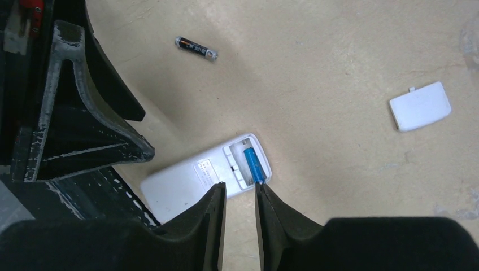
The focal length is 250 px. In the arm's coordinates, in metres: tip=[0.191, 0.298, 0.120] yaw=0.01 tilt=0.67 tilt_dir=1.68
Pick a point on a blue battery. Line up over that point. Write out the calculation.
Blue battery: at (252, 158)
Going straight down, the gripper lands at: (249, 151)
Error right in the image ≈ 0.002 m
Error up in the image ≈ -0.006 m
Image right, in the arm's axes = (cos(yaw), sin(yaw)) = (cos(0.01), sin(0.01)) = (1.000, 0.010)
Image up, in the arm's axes = (-sin(yaw), cos(yaw)) = (-0.010, 1.000)
Move = error right × image right + error up × image up = 0.002 × (1.000, 0.010) + (-0.006) × (-0.010, 1.000) = (0.002, -0.006) m
Goal = tip + move = (0.191, 0.298) + (0.002, -0.006) = (0.193, 0.292) m
Distance to move = √(0.002² + (-0.006)²) = 0.006 m
Already lined up (within 0.02 m)? 0.006 < 0.02, so yes
